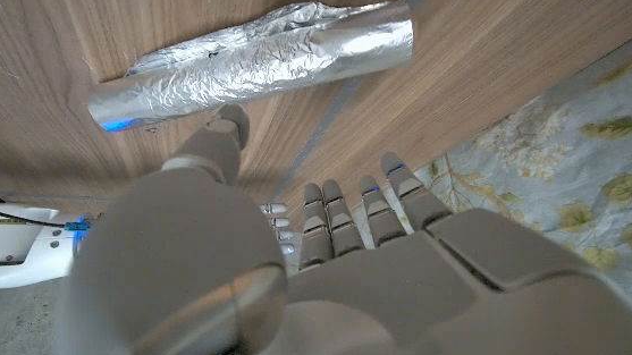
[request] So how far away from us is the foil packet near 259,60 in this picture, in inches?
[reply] ~8.5 in.
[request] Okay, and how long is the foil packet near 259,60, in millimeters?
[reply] ~292 mm.
